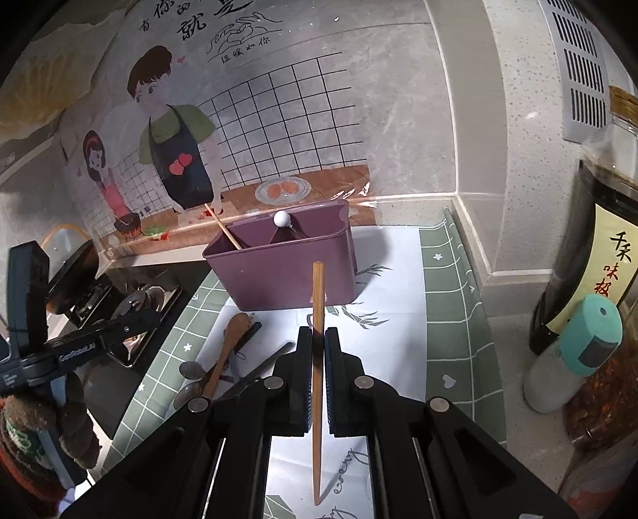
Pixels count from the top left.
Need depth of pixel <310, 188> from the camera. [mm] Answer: 426
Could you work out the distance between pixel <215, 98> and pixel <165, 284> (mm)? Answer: 368
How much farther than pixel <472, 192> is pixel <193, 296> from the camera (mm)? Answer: 141
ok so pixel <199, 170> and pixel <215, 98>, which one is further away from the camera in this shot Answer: pixel <199, 170>
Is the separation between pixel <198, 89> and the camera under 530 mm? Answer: yes
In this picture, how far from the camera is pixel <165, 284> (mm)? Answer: 421
